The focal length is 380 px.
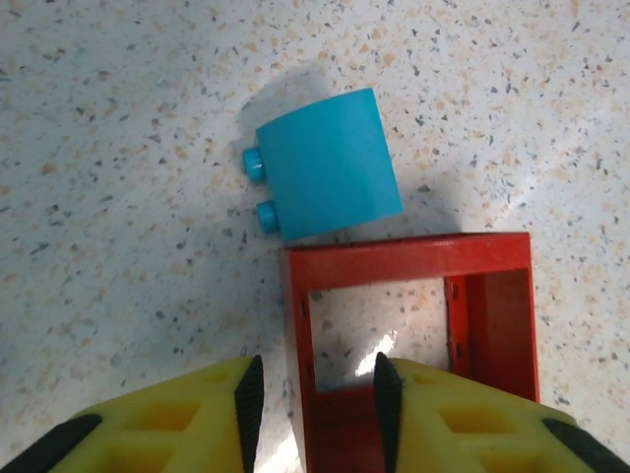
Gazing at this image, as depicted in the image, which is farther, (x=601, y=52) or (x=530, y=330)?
(x=601, y=52)

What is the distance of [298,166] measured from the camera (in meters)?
0.097

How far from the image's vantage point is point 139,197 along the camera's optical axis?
11.2cm

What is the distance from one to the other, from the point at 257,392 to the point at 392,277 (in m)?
0.041

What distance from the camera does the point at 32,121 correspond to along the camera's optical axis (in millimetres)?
107

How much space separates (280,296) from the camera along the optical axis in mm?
119

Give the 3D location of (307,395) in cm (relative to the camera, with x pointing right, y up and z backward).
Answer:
(-0.2, -3.9, -9.4)

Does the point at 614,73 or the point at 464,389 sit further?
the point at 614,73

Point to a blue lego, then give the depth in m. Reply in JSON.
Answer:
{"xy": [325, 177], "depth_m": 0.095}

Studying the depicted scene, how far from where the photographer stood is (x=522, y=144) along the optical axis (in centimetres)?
13.5

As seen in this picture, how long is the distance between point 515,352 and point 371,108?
0.078 meters

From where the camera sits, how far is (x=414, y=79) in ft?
0.419

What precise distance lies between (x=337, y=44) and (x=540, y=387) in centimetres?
13.8

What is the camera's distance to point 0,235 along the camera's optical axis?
0.345 ft

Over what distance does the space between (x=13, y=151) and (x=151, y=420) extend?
8.8 centimetres

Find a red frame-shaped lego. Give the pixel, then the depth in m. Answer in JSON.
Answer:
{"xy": [403, 256], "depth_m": 0.093}

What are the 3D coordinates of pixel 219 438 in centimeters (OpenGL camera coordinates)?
(-1.4, -3.0, -5.6)

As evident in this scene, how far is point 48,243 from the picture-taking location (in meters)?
0.107

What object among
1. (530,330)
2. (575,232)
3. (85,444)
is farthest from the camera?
(575,232)
